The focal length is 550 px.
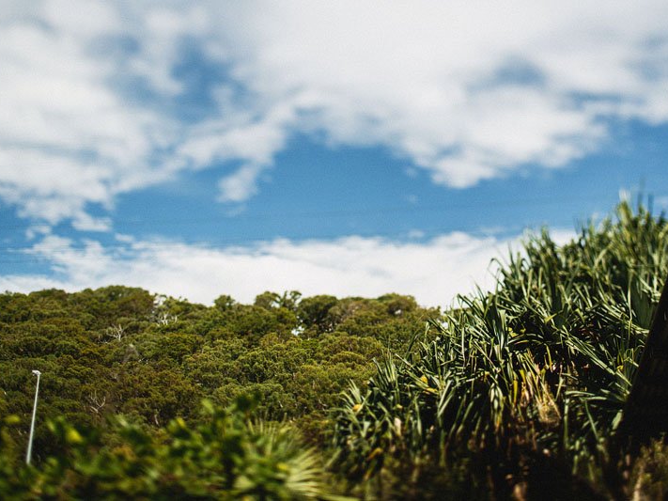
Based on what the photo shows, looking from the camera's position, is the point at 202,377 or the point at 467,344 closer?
the point at 467,344

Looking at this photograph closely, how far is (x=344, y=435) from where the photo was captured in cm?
784

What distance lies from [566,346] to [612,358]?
34.6 inches

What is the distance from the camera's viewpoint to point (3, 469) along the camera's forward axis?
4734 millimetres

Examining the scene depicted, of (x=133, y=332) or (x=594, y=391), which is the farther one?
(x=133, y=332)

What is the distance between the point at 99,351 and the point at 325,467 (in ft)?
77.5

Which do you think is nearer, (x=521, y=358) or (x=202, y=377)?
(x=521, y=358)

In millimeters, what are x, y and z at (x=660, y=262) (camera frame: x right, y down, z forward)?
(8519, 321, 14236)

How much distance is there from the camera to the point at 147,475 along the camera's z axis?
194 inches

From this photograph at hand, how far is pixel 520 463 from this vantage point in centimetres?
756

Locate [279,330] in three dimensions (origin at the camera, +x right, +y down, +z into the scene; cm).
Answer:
(-298, 438, 3034)

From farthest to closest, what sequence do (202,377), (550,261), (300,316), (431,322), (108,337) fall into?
(300,316), (108,337), (202,377), (550,261), (431,322)

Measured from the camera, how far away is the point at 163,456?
4982 mm

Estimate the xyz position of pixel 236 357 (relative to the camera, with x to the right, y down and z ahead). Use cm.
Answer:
(-437, 480, 2486)

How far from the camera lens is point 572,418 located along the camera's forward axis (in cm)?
813

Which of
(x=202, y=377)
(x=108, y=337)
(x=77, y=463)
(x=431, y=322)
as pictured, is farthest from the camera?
(x=108, y=337)

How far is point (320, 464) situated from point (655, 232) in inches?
571

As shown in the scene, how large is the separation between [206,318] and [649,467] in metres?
28.0

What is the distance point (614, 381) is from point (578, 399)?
634mm

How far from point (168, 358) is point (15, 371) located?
20.2 ft

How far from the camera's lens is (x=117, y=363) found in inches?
1031

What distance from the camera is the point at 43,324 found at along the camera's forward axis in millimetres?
28743

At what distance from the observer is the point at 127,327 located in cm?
3304
